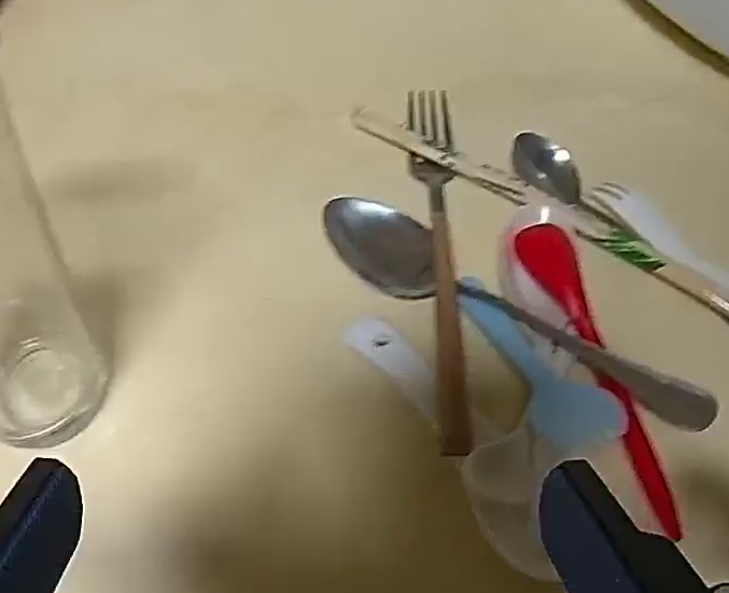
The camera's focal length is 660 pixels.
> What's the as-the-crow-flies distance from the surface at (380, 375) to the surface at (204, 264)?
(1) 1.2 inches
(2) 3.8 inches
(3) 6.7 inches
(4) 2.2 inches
2
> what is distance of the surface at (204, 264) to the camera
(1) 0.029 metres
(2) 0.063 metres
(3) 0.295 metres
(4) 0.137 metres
3
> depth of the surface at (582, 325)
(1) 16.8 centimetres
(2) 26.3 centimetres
2
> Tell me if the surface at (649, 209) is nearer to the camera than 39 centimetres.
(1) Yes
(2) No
1
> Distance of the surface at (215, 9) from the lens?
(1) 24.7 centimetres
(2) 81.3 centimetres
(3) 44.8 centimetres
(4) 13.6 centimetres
3
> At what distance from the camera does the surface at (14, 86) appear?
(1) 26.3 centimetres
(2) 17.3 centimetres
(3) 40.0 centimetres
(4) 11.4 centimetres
3
